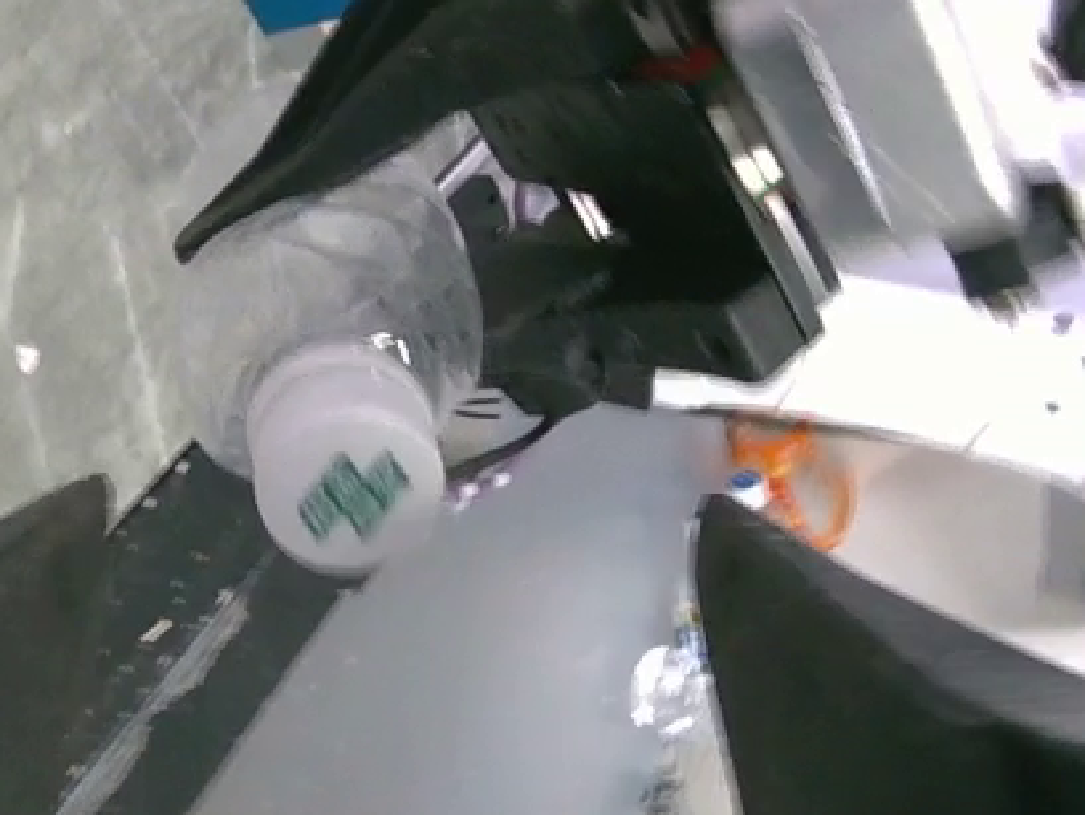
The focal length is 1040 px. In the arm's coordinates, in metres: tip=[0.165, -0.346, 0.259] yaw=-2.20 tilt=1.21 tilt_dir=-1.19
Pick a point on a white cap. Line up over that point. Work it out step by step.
White cap: at (348, 471)
Spot straight below the gripper: (334, 502)
Gap right in the picture: about 0.001 m
Gap up in the picture: about 0.004 m
Picture right, in the arm's axes = (cos(yaw), sin(yaw)) = (cos(-2.20), sin(-2.20)) = (-0.589, -0.808)
Picture up, in the arm's axes = (-sin(yaw), cos(yaw)) = (0.808, -0.589)
Move = gap right * picture right + gap up * picture up = 0.001 * (-0.589, -0.808) + 0.004 * (0.808, -0.589) = (0.003, -0.003) m
Target = tip + move = (0.165, -0.346) + (0.003, -0.003) = (0.168, -0.349) m
Length of the move = sqrt(0.003^2 + (-0.003)^2) = 0.004 m
Lined up before moving (within 0.02 m)? 0.004 < 0.02, so yes
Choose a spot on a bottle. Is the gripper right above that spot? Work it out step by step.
Bottle: at (330, 311)
Spot straight below the gripper: (334, 502)
Gap right in the picture: about 0.018 m
Gap up in the picture: about 0.031 m
Picture right, in the arm's axes = (cos(yaw), sin(yaw)) = (cos(-2.20), sin(-2.20)) = (-0.589, -0.808)
Picture up, in the arm's axes = (-sin(yaw), cos(yaw)) = (0.808, -0.589)
Move = gap right * picture right + gap up * picture up = 0.018 * (-0.589, -0.808) + 0.031 * (0.808, -0.589) = (0.014, -0.033) m
Target = tip + move = (0.165, -0.346) + (0.014, -0.033) = (0.179, -0.379) m
Length of the move = sqrt(0.014^2 + (-0.033)^2) = 0.036 m
Lined up (within 0.02 m)? 0.036 >= 0.02, so no
